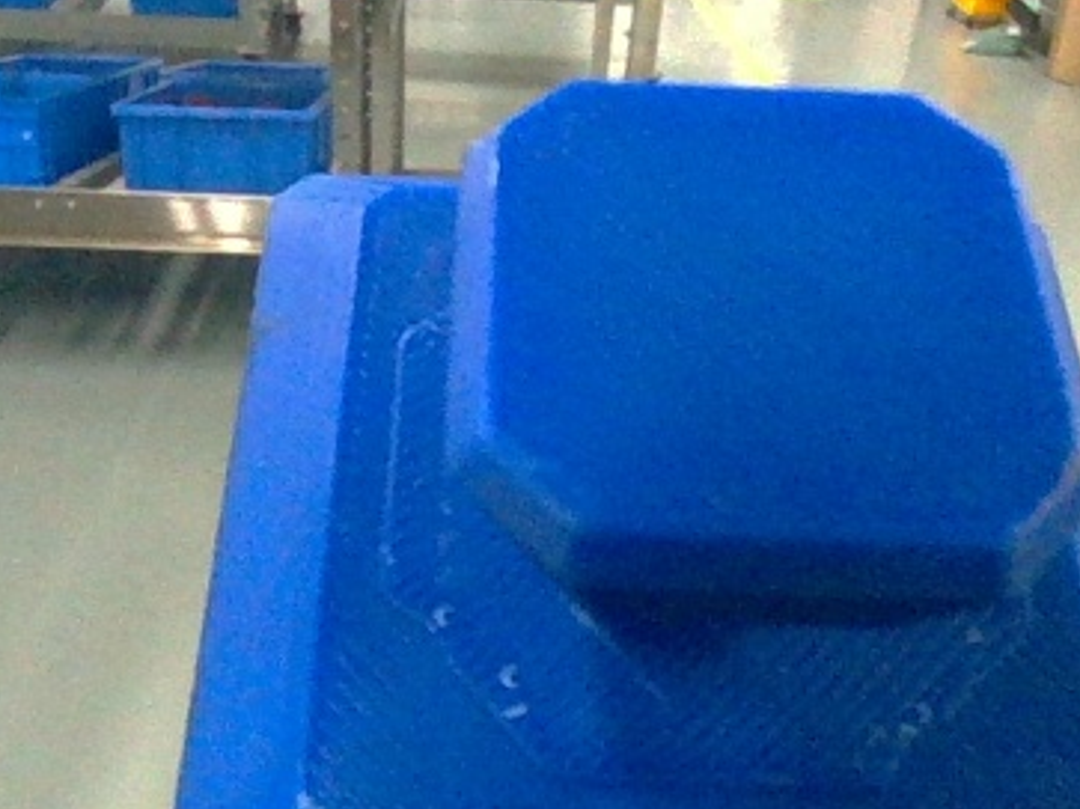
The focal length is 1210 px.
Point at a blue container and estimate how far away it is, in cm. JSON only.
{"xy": [185, 147], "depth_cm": 211.4}
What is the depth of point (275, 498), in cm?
6.4
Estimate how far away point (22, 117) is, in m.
2.098
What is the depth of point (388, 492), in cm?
6.4
